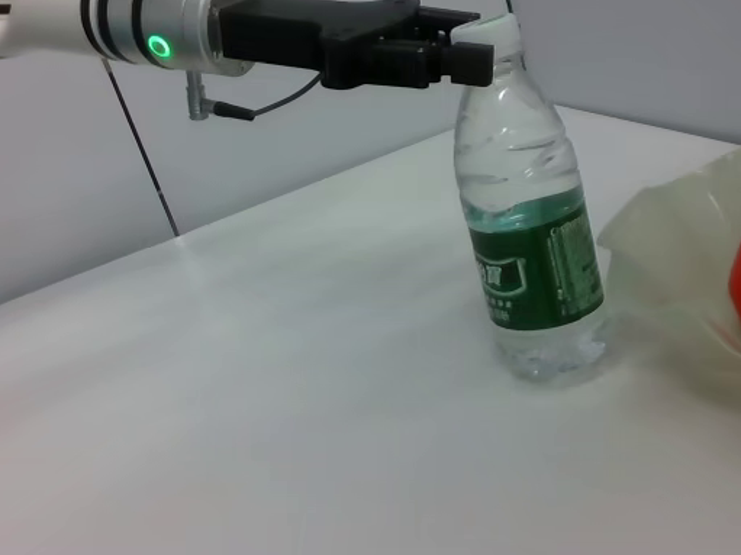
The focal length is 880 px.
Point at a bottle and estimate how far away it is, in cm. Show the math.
Pixel: (518, 174)
Edges: (485, 21), (561, 382)
Size in pixels = sqrt((561 - 485)^2 + (382 - 21)^2) = 369 px
Real size ≈ 18.4 cm
Depth = focal length * real size / size in pixels = 880 * 18.4 / 369 = 43.9 cm
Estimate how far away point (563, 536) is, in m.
0.345
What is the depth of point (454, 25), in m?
0.417
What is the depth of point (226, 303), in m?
0.653
